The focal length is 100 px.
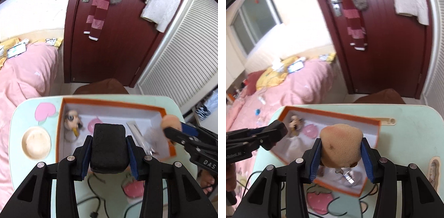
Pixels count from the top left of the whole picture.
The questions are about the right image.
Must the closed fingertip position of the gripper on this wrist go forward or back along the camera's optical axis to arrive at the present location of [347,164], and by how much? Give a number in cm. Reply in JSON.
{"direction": "back", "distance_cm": 3.1}

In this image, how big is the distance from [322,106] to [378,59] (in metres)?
0.67

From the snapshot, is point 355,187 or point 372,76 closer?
point 355,187

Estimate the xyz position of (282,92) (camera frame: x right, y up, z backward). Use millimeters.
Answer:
(-366, 119, -659)

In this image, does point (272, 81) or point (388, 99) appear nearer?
point (388, 99)

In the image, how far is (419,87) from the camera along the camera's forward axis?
0.69 metres

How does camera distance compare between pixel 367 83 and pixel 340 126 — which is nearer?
pixel 340 126

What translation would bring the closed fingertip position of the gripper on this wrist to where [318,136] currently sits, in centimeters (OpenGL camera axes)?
(-5.1, -2.5, -12.1)

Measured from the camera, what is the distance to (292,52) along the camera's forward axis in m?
0.88

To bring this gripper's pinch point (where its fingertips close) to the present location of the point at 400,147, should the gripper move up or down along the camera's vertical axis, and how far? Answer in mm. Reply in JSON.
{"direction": "down", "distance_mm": 34}

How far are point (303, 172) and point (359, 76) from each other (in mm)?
941

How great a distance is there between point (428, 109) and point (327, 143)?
0.27 metres

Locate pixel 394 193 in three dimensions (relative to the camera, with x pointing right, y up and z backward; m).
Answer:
(0.034, -0.049, -0.038)

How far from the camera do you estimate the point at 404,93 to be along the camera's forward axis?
2.737 ft

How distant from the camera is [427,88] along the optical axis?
626 millimetres

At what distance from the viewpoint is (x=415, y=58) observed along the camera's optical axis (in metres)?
0.54

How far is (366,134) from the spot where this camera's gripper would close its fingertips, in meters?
0.10

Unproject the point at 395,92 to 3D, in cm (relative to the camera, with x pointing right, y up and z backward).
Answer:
(43.0, 12.1, -64.6)

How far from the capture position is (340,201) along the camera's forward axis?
0.463 feet

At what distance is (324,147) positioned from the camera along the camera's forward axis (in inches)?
4.09

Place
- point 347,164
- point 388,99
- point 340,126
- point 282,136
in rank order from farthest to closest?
1. point 388,99
2. point 282,136
3. point 340,126
4. point 347,164

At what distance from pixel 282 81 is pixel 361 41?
0.70 meters

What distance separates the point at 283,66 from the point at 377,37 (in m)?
0.81

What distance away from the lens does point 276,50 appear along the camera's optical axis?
894mm

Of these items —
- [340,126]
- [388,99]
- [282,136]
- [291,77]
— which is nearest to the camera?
[340,126]

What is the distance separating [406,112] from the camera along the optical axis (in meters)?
0.21

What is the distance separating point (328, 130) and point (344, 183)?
0.13m
